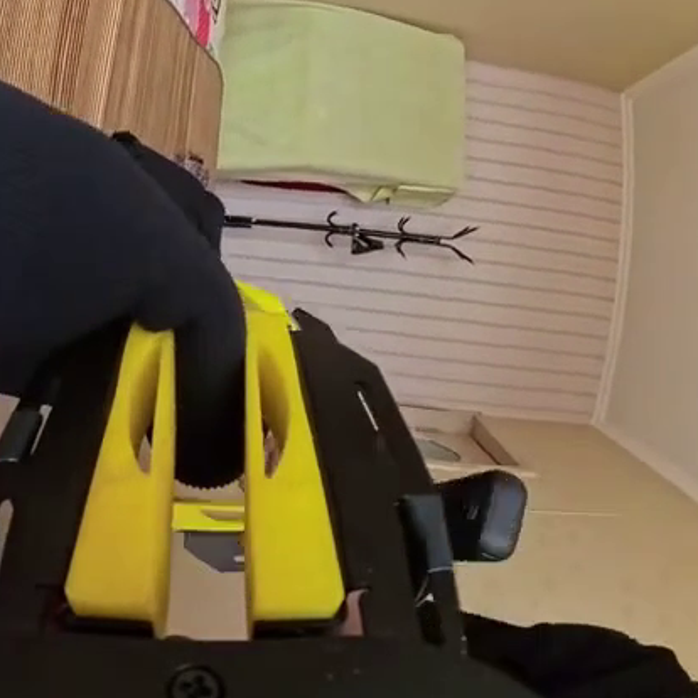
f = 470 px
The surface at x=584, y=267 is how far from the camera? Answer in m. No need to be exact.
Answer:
About 2.86 m
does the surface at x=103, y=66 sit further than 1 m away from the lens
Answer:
No
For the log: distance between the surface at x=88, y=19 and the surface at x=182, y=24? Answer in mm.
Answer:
About 511 mm
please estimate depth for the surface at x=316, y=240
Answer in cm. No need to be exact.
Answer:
About 270 cm
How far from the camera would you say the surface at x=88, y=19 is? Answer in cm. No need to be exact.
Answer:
About 59 cm
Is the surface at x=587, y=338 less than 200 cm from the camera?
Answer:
No
